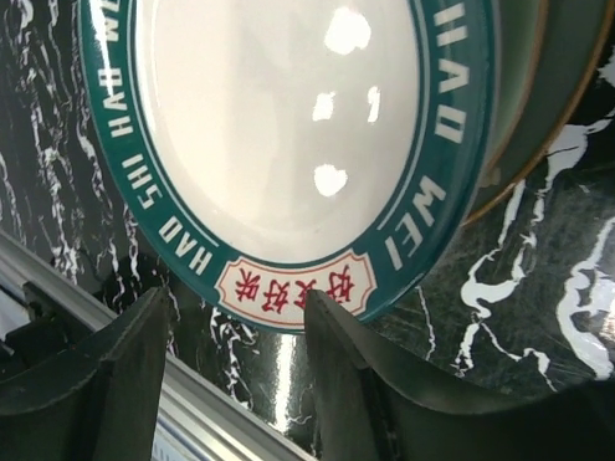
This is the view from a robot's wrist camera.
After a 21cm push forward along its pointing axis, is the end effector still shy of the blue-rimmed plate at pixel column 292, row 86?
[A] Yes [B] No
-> [B]
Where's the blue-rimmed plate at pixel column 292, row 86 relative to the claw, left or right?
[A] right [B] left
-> [A]
